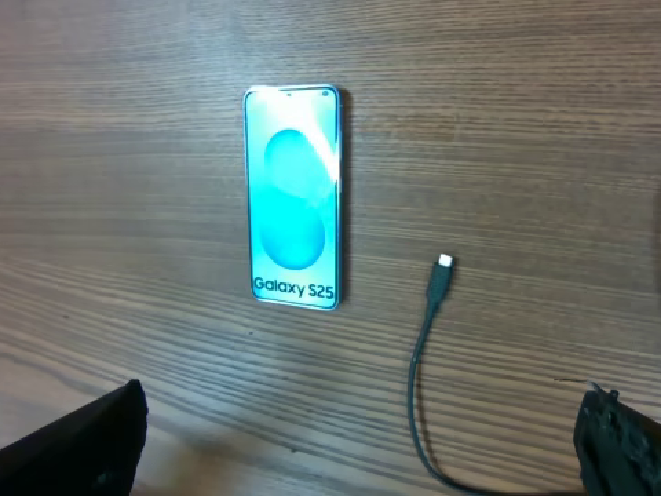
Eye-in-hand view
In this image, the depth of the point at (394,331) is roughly 30.0 centimeters.
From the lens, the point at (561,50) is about 23.1 centimeters away.
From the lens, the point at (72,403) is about 45.1 centimeters away.
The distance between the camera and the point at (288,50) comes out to 29.4 centimeters.
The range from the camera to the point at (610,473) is 7.9 centimeters.
